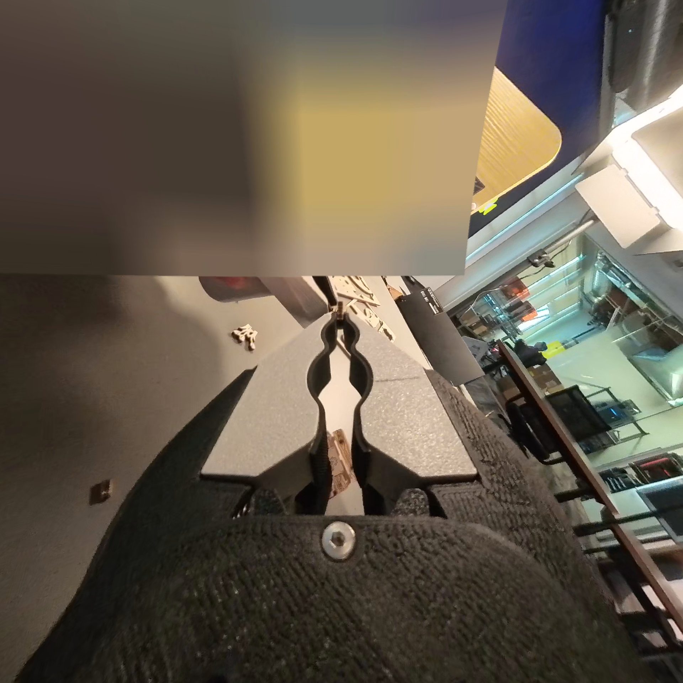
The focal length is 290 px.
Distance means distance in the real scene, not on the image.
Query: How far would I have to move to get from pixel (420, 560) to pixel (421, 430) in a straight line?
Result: Roughly 3.1 centimeters.
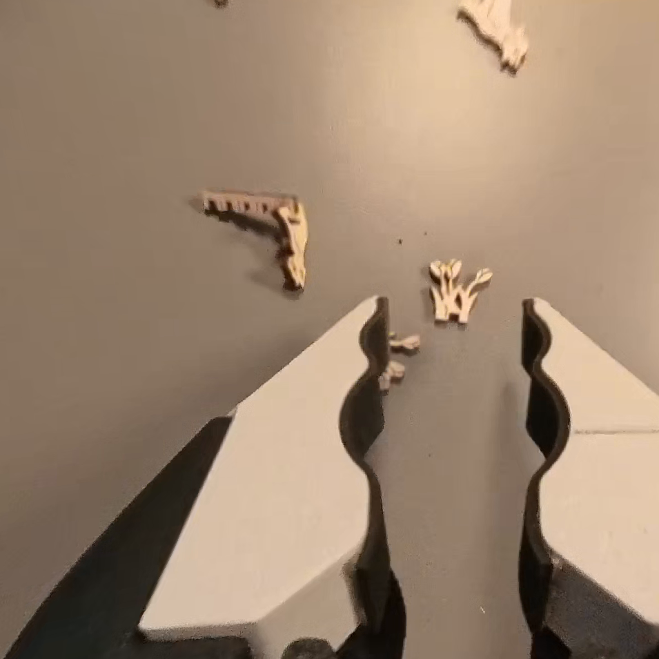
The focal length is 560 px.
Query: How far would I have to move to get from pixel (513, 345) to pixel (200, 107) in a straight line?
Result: Roughly 12.5 centimeters.
